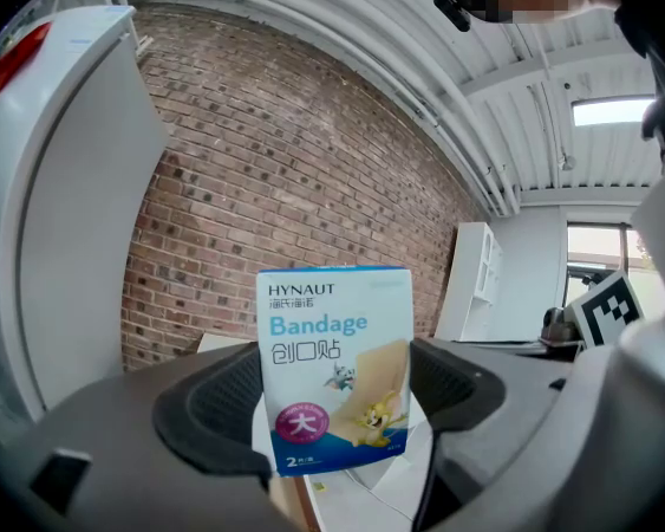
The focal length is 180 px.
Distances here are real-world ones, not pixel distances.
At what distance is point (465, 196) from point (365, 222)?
1.550 metres

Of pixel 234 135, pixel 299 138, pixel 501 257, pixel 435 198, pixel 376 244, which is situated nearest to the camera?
pixel 234 135

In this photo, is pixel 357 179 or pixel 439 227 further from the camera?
pixel 439 227

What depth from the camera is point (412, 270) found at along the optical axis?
127.3 centimetres

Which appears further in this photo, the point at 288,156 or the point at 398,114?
the point at 398,114

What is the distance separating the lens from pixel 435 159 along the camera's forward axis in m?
1.293

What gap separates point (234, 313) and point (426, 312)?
1.479 meters

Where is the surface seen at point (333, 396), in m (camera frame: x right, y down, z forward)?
(0.000, 0.058, 0.070)

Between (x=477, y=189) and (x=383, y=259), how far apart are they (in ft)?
5.878

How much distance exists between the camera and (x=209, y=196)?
624mm

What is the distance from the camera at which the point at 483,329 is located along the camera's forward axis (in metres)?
1.645

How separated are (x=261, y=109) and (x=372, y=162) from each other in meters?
0.692

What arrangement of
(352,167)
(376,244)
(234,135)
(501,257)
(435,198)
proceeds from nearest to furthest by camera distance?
(234,135), (352,167), (376,244), (435,198), (501,257)

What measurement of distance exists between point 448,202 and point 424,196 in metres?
0.415

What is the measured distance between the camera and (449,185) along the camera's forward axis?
4.706 ft

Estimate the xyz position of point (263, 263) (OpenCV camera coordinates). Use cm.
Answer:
(-30.9, -1.2, 77.3)

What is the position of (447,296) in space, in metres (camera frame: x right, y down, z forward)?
(1.019, 0.279, 1.410)

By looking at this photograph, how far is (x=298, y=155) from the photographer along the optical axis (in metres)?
0.771

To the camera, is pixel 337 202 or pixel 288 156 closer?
pixel 288 156

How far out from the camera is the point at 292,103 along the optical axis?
70.3cm

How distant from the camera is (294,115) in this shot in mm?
723

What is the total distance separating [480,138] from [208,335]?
221.7 cm

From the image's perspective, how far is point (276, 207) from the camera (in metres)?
0.766
